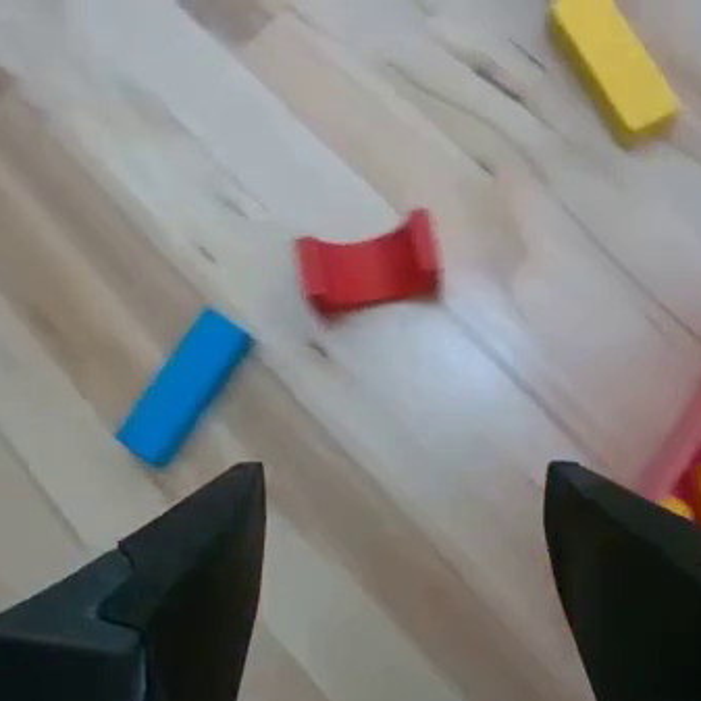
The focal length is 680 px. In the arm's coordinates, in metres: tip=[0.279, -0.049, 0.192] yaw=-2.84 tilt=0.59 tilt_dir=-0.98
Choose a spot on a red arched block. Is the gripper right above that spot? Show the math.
Red arched block: at (373, 271)
Spot straight below the gripper: (444, 509)
Gap right in the image ≈ -0.029 m
Gap up in the image ≈ 0.108 m
Image right, in the arm's axes = (cos(yaw), sin(yaw)) = (cos(-2.84), sin(-2.84)) = (-0.955, -0.297)
Image up, in the arm's axes = (-sin(yaw), cos(yaw)) = (0.297, -0.955)
Move = gap right × image right + gap up × image up = -0.029 × (-0.955, -0.297) + 0.108 × (0.297, -0.955) = (0.060, -0.095) m
Goal = tip + move = (0.279, -0.049) + (0.060, -0.095) = (0.339, -0.144) m
Distance to move = √(0.060² + (-0.095)²) = 0.112 m
Lined up (within 0.02 m)? 0.112 ≥ 0.02, so no
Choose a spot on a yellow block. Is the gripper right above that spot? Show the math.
Yellow block: at (622, 75)
Spot straight below the gripper: (444, 509)
Gap right in the image ≈ 0.087 m
Gap up in the image ≈ 0.193 m
Image right, in the arm's axes = (cos(yaw), sin(yaw)) = (cos(-2.84), sin(-2.84)) = (-0.955, -0.297)
Image up, in the arm's axes = (-sin(yaw), cos(yaw)) = (0.297, -0.955)
Move = gap right × image right + gap up × image up = 0.087 × (-0.955, -0.297) + 0.193 × (0.297, -0.955) = (-0.026, -0.210) m
Goal = tip + move = (0.279, -0.049) + (-0.026, -0.210) = (0.253, -0.259) m
Distance to move = √((-0.026)² + (-0.210)²) = 0.212 m
Lined up (within 0.02 m)? 0.212 ≥ 0.02, so no
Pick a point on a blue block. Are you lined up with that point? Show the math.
Blue block: at (188, 383)
Spot straight below the gripper: (444, 509)
Gap right in the image ≈ -0.116 m
Gap up in the image ≈ 0.056 m
Image right, in the arm's axes = (cos(yaw), sin(yaw)) = (cos(-2.84), sin(-2.84)) = (-0.955, -0.297)
Image up, in the arm's axes = (-sin(yaw), cos(yaw)) = (0.297, -0.955)
Move = gap right × image right + gap up × image up = -0.116 × (-0.955, -0.297) + 0.056 × (0.297, -0.955) = (0.127, -0.019) m
Goal = tip + move = (0.279, -0.049) + (0.127, -0.019) = (0.406, -0.068) m
Distance to move = √(0.127² + (-0.019)²) = 0.128 m
Lined up (within 0.02 m)? 0.128 ≥ 0.02, so no
